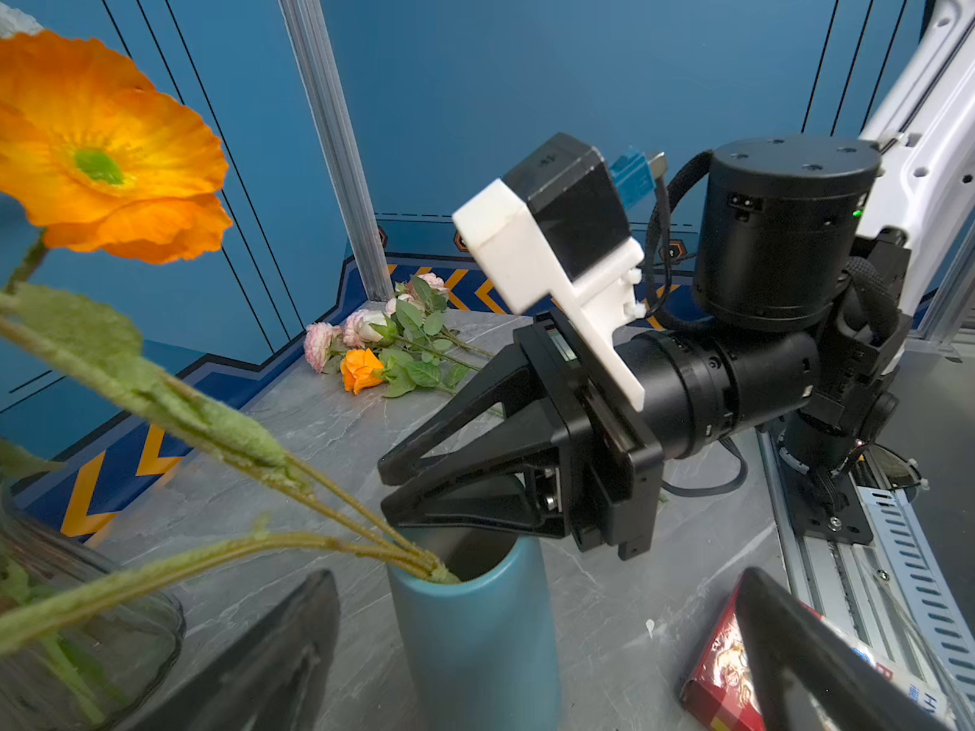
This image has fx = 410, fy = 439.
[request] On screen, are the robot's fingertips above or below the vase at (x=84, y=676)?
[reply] above
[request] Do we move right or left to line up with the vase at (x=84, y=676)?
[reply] left
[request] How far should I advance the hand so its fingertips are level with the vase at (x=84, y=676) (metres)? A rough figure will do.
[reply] 0.11 m
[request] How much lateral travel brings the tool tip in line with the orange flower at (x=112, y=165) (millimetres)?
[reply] left by 138 mm
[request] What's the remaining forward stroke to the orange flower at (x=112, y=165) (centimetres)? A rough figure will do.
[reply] 9 cm
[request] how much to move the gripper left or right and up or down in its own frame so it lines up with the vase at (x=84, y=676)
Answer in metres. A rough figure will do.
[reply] left by 0.33 m, down by 0.24 m
